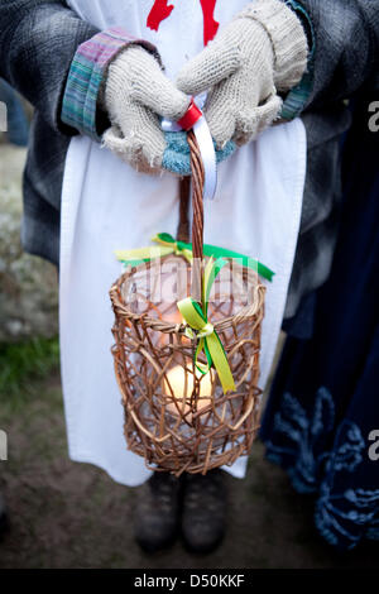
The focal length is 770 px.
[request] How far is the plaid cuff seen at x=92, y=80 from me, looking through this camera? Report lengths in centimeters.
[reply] Estimated at 96.6 centimeters.
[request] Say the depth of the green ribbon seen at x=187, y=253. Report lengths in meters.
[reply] Around 1.084 meters.
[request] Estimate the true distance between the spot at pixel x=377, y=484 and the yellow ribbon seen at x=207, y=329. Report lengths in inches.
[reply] My estimate is 18.6 inches.
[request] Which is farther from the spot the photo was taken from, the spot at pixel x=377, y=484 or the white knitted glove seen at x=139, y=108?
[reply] The more distant is the spot at pixel x=377, y=484.
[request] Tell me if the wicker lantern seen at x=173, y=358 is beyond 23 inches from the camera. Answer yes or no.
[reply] Yes
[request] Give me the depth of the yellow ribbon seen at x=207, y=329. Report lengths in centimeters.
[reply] 94.4 centimeters or so.
